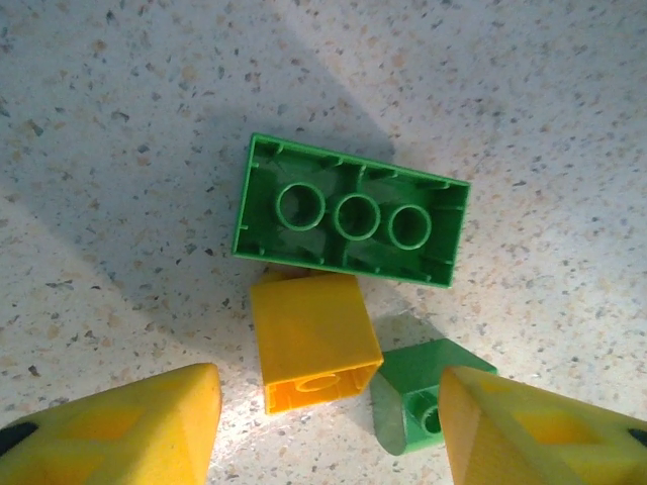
Would a robot that believes the small green brick seen at (x=420, y=398) is further left than the yellow-orange brick seen at (x=310, y=340) in this view be mistaken?

yes

To keep the small green brick seen at (x=420, y=398) from colliding with the yellow-orange brick seen at (x=310, y=340), which sideways direction in the image should it not be moved, left or right?

left

